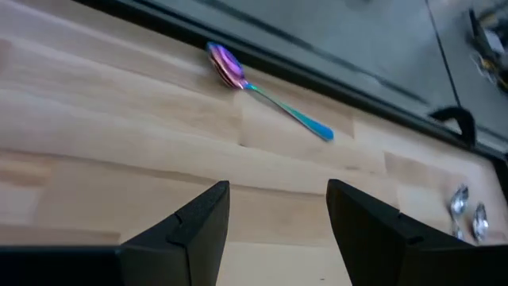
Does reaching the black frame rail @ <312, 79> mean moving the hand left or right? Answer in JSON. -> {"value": "right"}
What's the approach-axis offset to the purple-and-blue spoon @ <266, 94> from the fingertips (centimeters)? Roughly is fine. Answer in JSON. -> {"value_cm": 19}
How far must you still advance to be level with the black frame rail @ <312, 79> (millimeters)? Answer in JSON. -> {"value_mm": 225}
